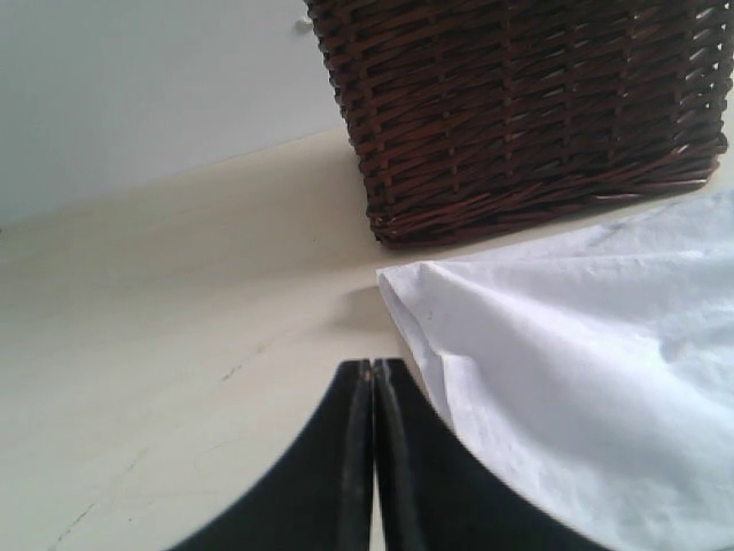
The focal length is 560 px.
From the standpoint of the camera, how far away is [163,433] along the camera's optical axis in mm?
345

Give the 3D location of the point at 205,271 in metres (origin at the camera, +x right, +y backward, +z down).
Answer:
(-0.136, -0.482, 0.018)

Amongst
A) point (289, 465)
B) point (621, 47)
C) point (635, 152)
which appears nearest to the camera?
point (289, 465)

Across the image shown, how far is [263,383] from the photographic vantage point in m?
0.36

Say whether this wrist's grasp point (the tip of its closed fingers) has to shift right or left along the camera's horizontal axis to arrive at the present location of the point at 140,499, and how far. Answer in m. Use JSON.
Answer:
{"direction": "left", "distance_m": 0.124}

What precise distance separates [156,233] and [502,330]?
0.36m

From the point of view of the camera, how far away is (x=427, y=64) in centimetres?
36.0

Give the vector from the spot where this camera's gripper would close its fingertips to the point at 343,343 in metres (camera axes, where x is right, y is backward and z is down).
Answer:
(-0.016, -0.258, 0.031)

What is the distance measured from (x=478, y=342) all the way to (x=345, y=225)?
18.7cm

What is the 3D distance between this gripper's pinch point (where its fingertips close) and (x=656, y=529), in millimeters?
197

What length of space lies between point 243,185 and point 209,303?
0.20 metres

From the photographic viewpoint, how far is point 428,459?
0.255 ft

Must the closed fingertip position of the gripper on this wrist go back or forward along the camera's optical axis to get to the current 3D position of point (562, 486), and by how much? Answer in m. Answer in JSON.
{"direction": "forward", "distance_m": 0.149}

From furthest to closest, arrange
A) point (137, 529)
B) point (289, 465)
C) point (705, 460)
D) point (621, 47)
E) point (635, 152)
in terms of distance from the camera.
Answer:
point (635, 152) > point (621, 47) > point (137, 529) > point (705, 460) > point (289, 465)

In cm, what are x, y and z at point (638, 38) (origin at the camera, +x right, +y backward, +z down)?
(17.5, -36.6, -13.6)

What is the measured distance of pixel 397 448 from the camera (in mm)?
81

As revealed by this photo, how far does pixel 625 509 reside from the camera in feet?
0.84

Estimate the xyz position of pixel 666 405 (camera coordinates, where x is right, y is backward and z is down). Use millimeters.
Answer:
(152, -287, 78)

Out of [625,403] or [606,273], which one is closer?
[625,403]

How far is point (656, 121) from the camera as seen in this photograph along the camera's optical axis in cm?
40.5

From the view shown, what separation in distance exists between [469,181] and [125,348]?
0.28 m

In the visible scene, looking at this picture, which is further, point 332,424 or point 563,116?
point 563,116

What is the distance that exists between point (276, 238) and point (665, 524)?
357 mm

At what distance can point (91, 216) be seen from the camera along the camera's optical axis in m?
0.61

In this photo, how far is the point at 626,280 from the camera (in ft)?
1.17

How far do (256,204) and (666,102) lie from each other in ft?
1.19

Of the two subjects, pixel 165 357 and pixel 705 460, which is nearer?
pixel 705 460
